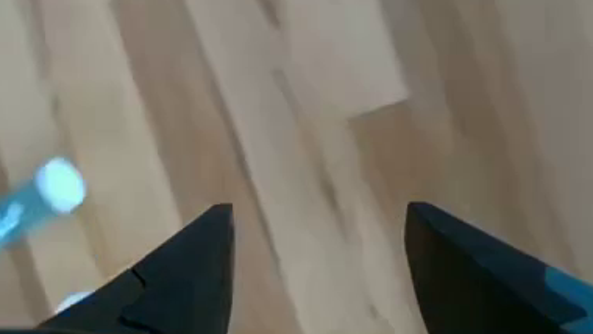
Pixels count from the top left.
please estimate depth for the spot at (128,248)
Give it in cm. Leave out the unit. 27.0
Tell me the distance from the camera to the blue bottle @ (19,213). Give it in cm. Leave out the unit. 26.9
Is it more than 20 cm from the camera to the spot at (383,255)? Yes.
